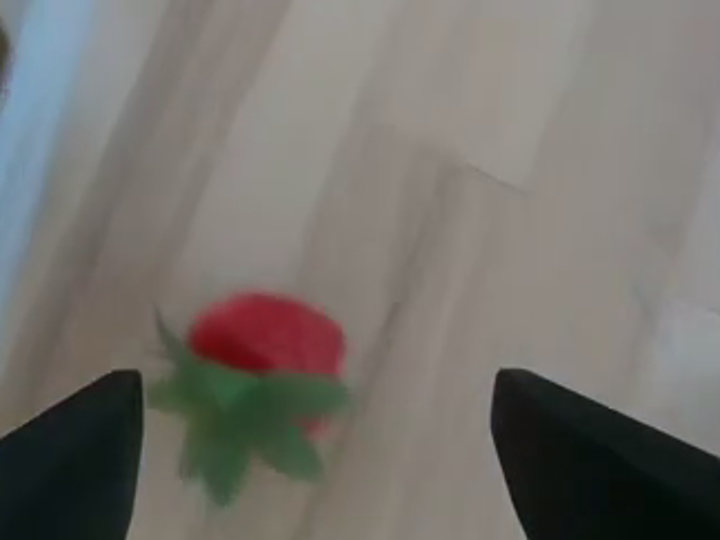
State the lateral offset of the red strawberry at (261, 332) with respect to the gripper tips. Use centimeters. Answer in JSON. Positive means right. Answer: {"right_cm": -1.0}
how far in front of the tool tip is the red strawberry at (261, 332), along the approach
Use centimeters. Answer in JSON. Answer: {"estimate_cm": 4.2}
